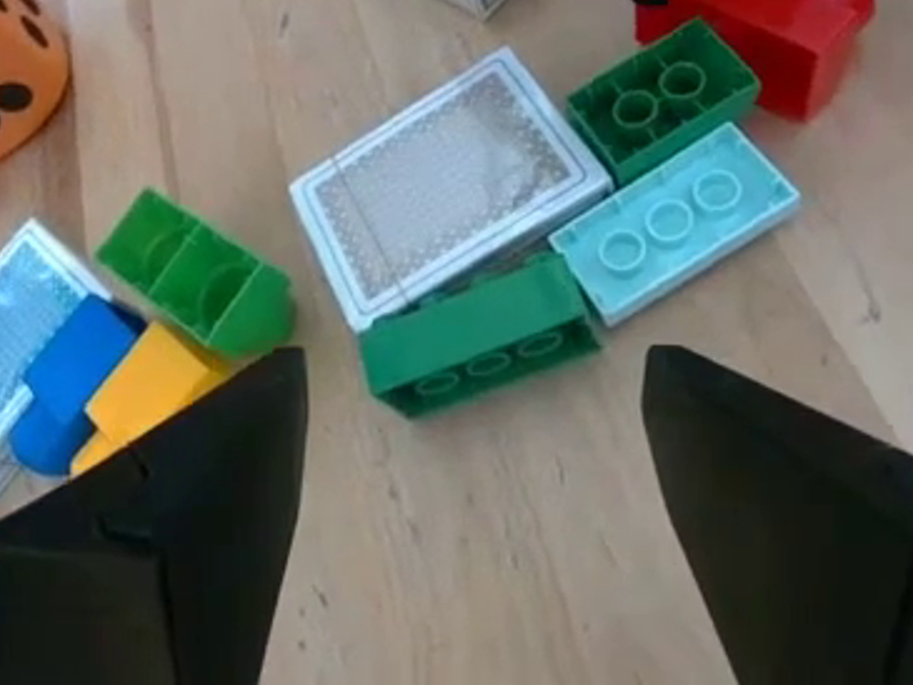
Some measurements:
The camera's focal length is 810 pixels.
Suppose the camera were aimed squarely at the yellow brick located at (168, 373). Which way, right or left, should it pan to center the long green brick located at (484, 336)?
Right
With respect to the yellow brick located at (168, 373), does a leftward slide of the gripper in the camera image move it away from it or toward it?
Toward it
